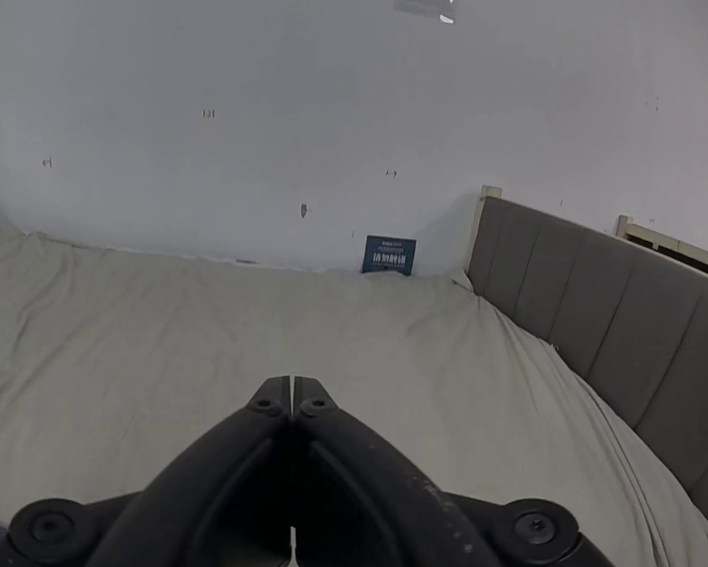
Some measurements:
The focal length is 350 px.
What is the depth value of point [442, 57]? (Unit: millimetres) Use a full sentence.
The camera is separated from point [442, 57] by 984 millimetres.
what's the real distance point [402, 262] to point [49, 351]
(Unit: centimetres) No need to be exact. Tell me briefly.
Straight-line distance, point [402, 262] to point [49, 351]: 106 centimetres.
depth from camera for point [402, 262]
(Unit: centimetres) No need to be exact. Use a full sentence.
The distance between the lens and point [402, 262] is 122 centimetres.
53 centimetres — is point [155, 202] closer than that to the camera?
nope
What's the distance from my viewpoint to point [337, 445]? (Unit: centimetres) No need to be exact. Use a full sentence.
The estimated depth of point [337, 445] from the camera is 8 centimetres.
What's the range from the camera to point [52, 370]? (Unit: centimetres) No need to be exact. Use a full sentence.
From the lens, point [52, 370] is about 40 centimetres away.
